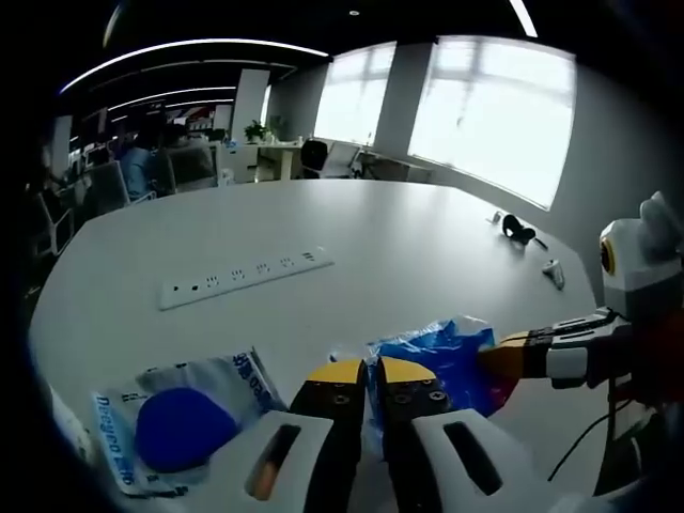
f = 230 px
**What depth does the camera see the white power strip at column 241, row 278 at?
Options: 53.0 cm | 93.9 cm | 166.1 cm | 30.0 cm**
30.0 cm

**Estimate depth: the crinkled blue plastic packet at column 440, row 355.
Options: 8.1 cm | 15.0 cm**
15.0 cm

**Estimate the camera's range to the white table at column 374, row 230.
Options: 54.2 cm | 37.5 cm**
54.2 cm

